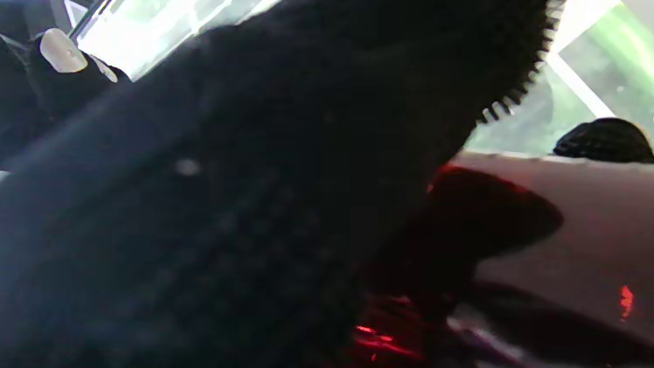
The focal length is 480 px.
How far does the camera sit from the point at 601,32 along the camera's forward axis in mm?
486

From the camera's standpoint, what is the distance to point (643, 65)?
0.459 metres

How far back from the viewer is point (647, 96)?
17.87 inches

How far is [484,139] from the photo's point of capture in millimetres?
547

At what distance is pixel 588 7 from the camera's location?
0.496 m

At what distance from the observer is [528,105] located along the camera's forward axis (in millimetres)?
522

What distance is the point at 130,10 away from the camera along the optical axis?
107.0cm

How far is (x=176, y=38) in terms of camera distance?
949 mm
